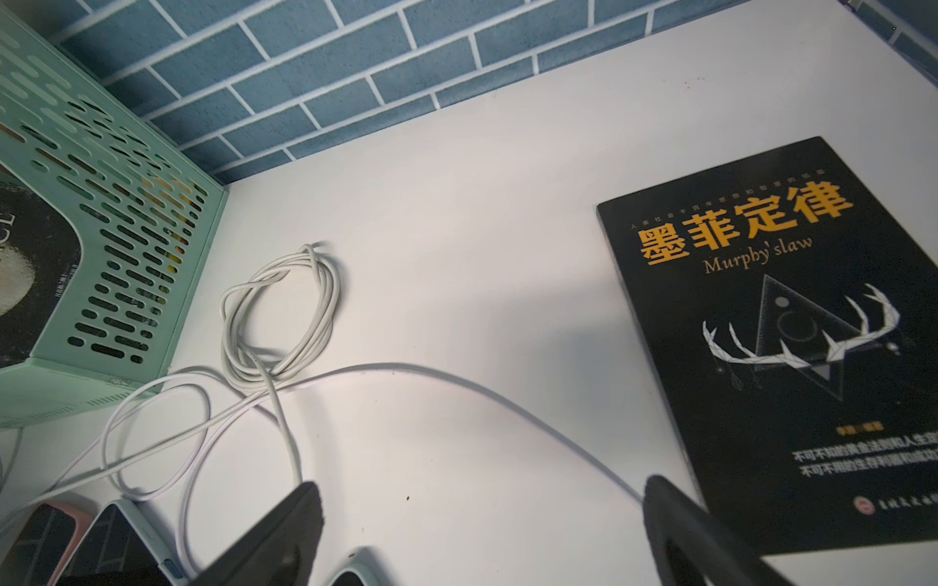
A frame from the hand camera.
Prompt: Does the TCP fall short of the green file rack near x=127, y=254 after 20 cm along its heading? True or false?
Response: true

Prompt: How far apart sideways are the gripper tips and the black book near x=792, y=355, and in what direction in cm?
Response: right: 17.5

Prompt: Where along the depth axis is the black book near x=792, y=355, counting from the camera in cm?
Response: 18.0

